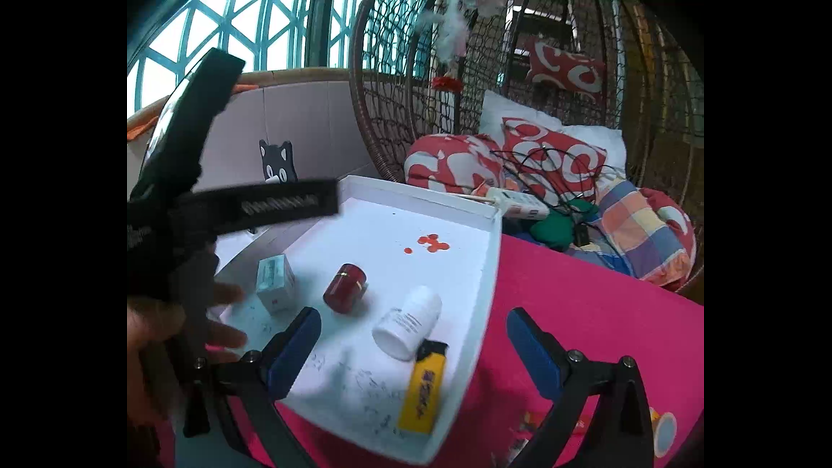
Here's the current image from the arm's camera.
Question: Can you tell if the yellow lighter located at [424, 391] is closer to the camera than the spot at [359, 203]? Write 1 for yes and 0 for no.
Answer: 1

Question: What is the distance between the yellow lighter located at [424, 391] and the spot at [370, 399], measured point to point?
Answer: 4.2 cm

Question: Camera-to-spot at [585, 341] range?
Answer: 16.6 cm

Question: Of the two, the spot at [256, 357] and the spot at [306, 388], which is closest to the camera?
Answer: the spot at [256, 357]

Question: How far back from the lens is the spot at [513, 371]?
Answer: 15.5 cm

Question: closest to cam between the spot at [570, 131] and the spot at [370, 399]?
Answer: the spot at [370, 399]

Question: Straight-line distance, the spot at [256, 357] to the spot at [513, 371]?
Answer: 18.7 cm

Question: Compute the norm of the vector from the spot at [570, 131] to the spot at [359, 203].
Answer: 77.2 cm

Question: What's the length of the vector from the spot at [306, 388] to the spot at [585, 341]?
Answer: 27.0 cm

